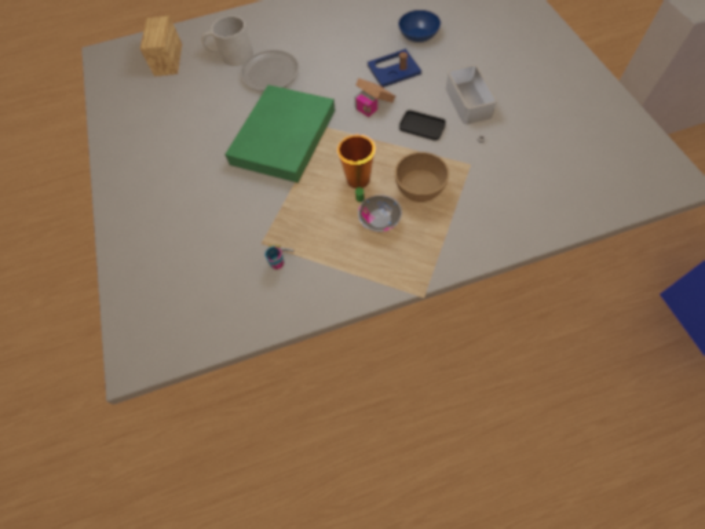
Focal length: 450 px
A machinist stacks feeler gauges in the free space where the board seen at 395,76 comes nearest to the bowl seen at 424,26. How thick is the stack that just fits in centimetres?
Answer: approximately 2.5 centimetres
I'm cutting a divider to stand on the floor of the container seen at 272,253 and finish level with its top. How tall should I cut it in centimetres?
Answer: approximately 3.7 centimetres
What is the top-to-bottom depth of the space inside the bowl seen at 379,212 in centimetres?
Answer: approximately 2.1 centimetres
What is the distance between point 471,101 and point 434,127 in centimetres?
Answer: approximately 12.4 centimetres
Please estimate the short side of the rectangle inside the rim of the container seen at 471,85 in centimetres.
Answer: approximately 6.6 centimetres
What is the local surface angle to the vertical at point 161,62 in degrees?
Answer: approximately 0°
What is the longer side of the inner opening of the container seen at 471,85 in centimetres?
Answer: approximately 12.5 centimetres
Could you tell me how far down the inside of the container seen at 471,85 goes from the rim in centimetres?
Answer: approximately 4.4 centimetres
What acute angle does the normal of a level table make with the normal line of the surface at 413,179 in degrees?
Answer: approximately 1°
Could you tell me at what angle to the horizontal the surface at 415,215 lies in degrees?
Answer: approximately 0°
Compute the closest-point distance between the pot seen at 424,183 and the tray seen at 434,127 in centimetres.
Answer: approximately 8.3 centimetres
